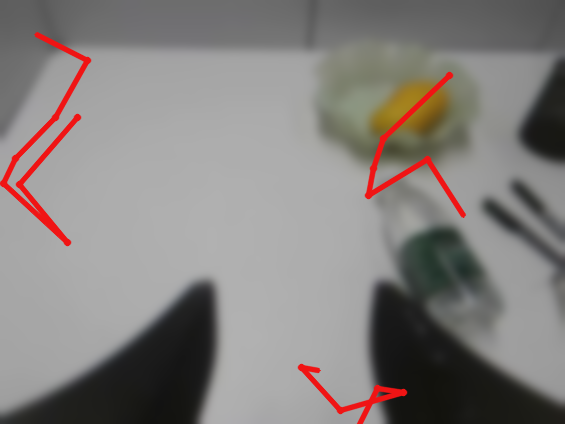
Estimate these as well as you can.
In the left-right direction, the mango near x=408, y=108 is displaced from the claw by 6 inches to the right.
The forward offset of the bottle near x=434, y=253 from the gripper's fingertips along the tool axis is 9 inches.
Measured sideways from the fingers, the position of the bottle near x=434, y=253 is 5 inches to the right.
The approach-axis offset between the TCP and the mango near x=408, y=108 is 17 inches.
